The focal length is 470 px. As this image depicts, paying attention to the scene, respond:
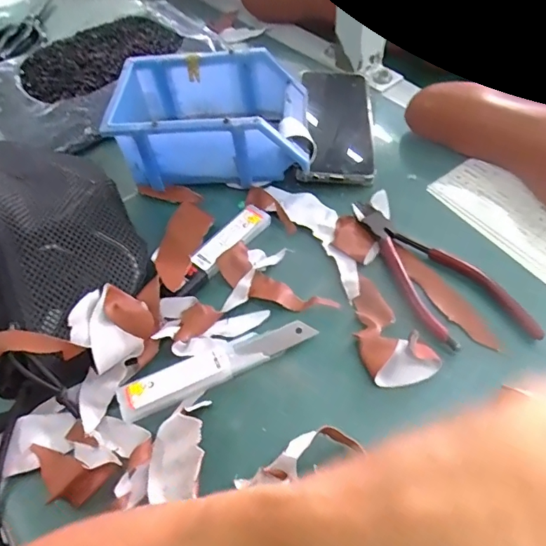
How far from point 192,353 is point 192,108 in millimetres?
296

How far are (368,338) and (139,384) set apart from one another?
0.167 m

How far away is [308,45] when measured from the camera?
61.5 cm

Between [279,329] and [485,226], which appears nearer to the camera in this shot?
[279,329]

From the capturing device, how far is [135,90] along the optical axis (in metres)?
0.496

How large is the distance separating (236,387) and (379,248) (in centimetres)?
16.6

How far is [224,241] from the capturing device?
0.409 m

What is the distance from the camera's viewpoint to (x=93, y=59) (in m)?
0.579

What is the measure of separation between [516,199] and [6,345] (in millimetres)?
428

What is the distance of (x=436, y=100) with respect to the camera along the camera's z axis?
46.1 cm

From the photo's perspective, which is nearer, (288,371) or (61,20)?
(288,371)

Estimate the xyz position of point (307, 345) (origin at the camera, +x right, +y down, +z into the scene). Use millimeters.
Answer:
(25, 54, 355)

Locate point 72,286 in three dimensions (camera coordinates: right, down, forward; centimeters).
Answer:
(-14.9, 1.0, 35.3)

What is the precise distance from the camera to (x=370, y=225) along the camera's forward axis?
412 mm

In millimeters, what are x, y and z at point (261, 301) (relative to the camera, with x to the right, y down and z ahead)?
(-9, 23, 380)

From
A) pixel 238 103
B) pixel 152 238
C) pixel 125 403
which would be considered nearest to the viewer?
pixel 125 403

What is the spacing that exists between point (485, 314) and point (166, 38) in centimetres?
51.5

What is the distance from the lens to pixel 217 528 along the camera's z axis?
6.79 inches

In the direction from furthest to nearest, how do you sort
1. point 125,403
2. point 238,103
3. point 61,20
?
point 61,20, point 238,103, point 125,403

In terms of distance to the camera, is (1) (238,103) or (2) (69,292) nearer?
(2) (69,292)

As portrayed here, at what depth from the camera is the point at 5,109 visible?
1.933 ft

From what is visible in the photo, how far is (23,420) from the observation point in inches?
12.81

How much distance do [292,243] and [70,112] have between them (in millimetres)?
306
